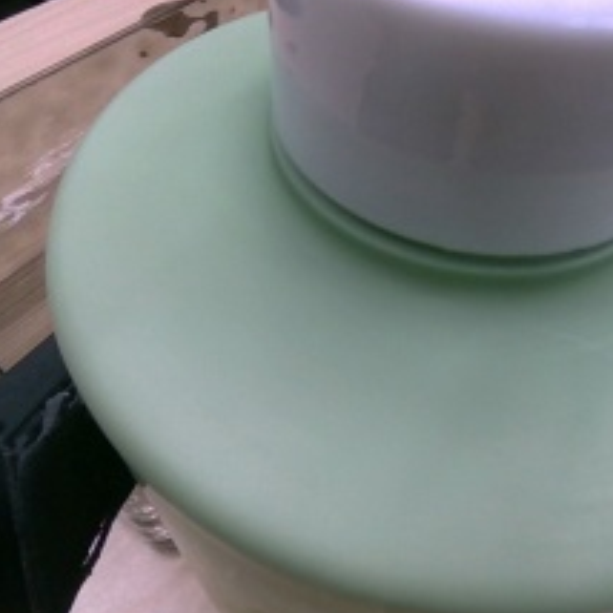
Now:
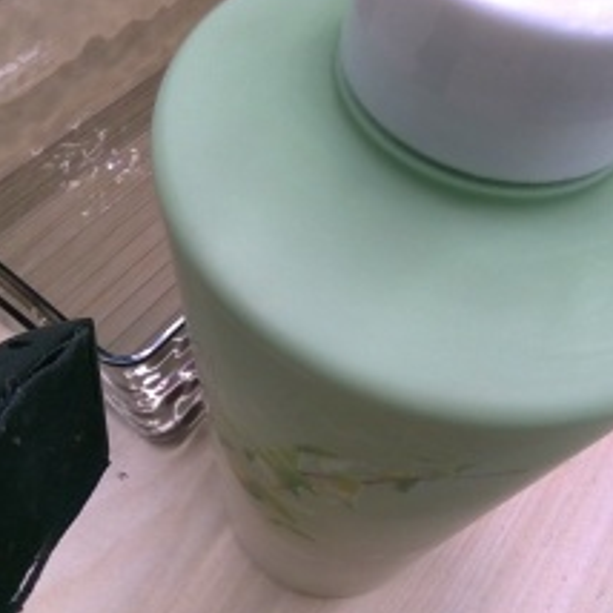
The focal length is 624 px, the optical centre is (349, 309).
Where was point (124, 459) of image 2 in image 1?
[126, 569]
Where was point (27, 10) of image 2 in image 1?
[49, 100]
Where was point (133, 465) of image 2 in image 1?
[135, 575]
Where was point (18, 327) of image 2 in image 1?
hidden
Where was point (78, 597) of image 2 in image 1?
out of view
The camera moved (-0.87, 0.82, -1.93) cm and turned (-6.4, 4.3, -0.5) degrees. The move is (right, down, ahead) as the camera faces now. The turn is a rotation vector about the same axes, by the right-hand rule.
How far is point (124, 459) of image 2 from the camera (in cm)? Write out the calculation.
Same point in image 1: (126, 569)
Lens distortion: small
Without the rotation = (126, 569) rotated by (6.4, -4.3, 0.5) degrees = (80, 495)
Disparity in x = 80 - 124 = -44 px
Pixels from centre = 80 - 349 = -269 px
Depth = (focal length * move right - pixels from centre * move ahead) / disparity = (624 * (-0.87) - (-269) * (-1.93)) / (-44) = (-542.88 - 519.17) / (-44) = -1062.05 / (-44) = 24.1 cm
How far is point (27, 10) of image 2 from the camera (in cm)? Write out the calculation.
Same point in image 1: (49, 100)
Lens distortion: small
Without the rotation = (49, 100) rotated by (6.4, -4.3, 0.5) degrees = (-25, 5)
Disparity in x = -25 - 27 = -52 px
Pixels from centre = -25 - 349 = -374 px
Depth = (focal length * move right - pixels from centre * move ahead) / disparity = (624 * (-0.87) - (-374) * (-1.93)) / (-52) = (-542.88 - 721.82) / (-52) = -1264.7 / (-52) = 24.3 cm
